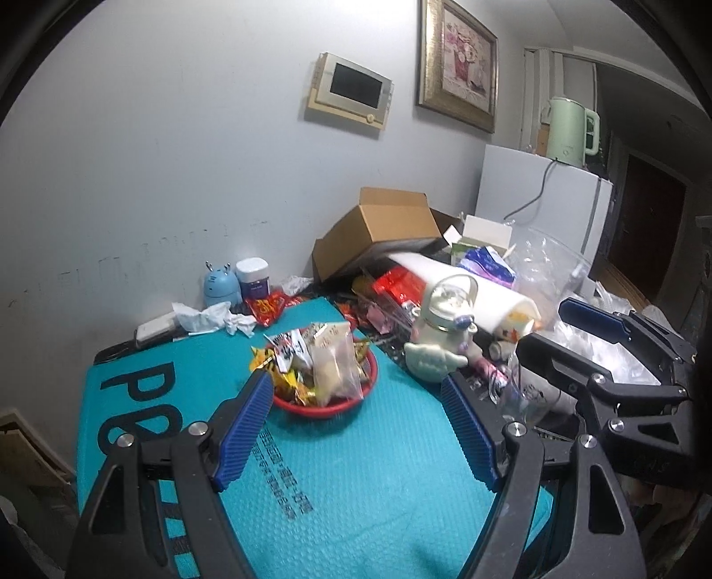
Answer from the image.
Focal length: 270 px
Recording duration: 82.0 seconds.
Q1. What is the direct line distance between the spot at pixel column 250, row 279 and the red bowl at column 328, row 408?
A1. 353 millimetres

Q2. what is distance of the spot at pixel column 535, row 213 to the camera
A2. 764 millimetres

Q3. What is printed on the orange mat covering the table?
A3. The mat is teal, not orange; it bears black lettering.

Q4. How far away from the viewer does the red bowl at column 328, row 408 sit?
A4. 325 millimetres

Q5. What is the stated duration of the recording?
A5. The stated duration of the recording is 82.0 seconds.

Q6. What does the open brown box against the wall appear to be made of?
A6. Cardboard.

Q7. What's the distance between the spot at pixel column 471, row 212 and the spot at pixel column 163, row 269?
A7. 1170 millimetres

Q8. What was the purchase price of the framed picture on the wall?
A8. The price of the framed picture cannot be determined from the photo.

